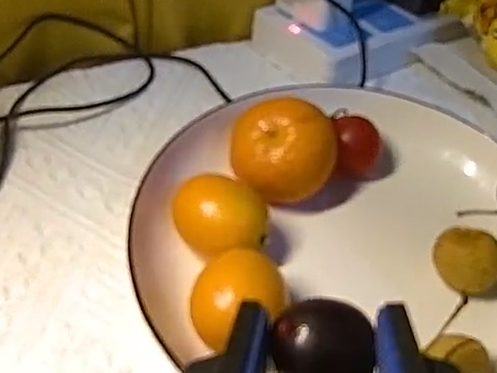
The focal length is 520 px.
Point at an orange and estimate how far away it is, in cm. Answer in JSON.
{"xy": [282, 143], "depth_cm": 20.1}
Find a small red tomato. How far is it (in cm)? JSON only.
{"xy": [357, 136], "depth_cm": 23.0}
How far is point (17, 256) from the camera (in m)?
0.184
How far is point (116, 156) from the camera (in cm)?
23.6
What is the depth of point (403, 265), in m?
0.210
